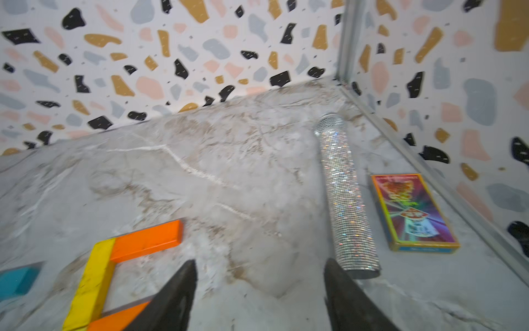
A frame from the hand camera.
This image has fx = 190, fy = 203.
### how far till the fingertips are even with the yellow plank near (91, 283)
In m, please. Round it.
0.07 meters in the pointing direction.

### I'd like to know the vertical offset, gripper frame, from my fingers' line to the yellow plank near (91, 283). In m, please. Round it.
Go 0.13 meters down.

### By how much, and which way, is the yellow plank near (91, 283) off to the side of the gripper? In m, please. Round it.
0.20 meters to the left to line up with the yellow plank near (91, 283).

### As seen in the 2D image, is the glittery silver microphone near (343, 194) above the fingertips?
Yes.

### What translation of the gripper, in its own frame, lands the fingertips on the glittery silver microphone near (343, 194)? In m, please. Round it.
Measured from the fingertips in the gripper frame, the glittery silver microphone near (343, 194) lies 0.10 meters to the right, 0.04 meters down and 0.12 meters forward.

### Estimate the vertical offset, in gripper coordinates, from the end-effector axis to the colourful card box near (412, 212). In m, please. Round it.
The TCP, moving up or down in the gripper frame to center on the colourful card box near (412, 212), needs to go 0.05 meters down.

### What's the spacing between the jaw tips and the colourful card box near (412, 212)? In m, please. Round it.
Around 0.21 meters, I'd say.

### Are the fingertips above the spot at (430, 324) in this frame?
Yes.

